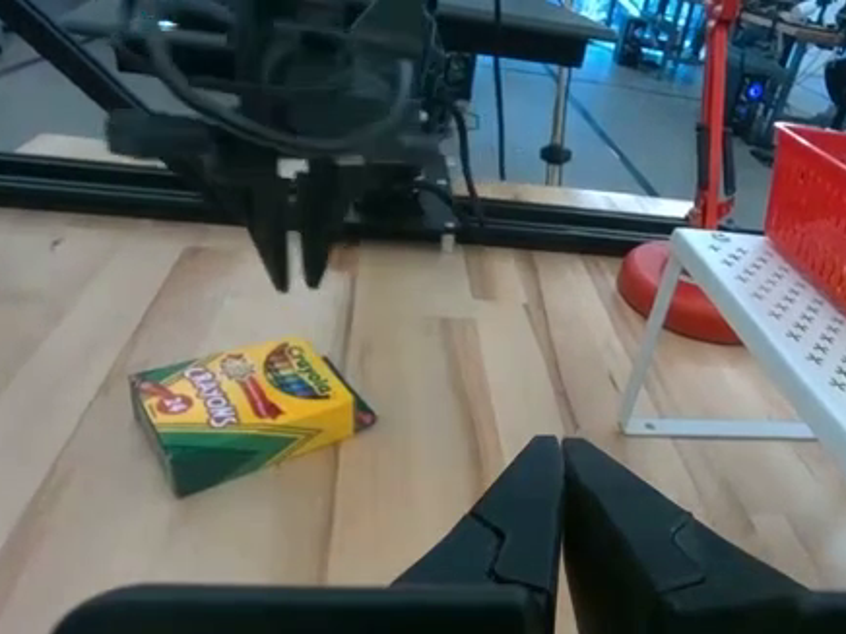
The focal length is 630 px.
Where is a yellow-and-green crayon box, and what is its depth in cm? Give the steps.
Location: (239, 408)
Opposite edges: (152, 438), (336, 372)
Span in pixels = √((336 - 152)² + (438 - 372)²) = 195 px
True span ≈ 9.9 cm
Depth = focal length · true span / span in pixels = 630 · 9.9 / 195 = 32.0 cm
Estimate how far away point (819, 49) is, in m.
4.281
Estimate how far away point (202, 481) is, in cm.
31.2
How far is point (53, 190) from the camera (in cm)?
52.0
